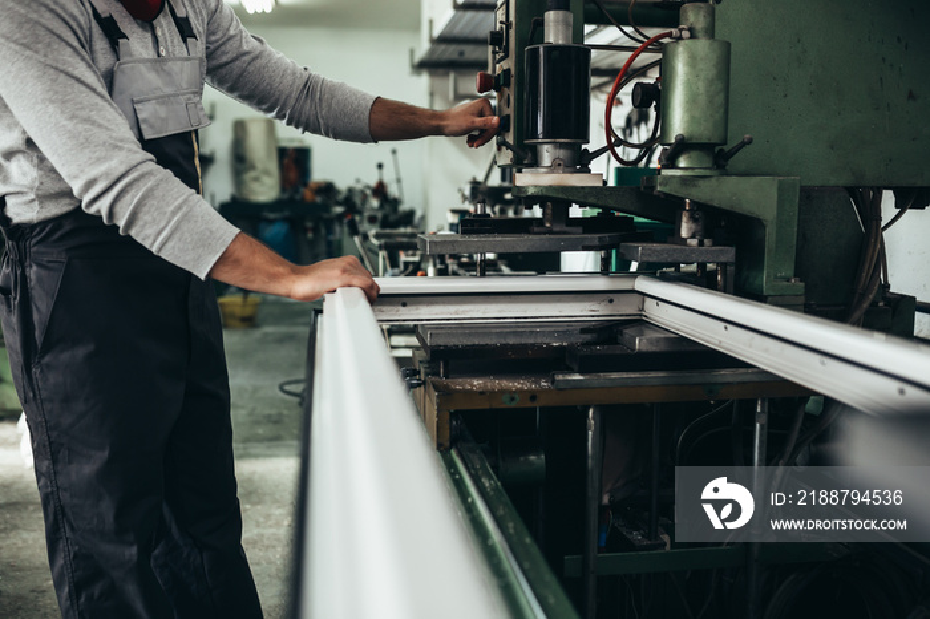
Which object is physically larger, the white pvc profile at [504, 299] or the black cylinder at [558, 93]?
the white pvc profile
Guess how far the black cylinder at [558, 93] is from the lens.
2.14 meters
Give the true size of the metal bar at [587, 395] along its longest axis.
0.63 meters
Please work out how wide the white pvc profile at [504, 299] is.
0.08 meters
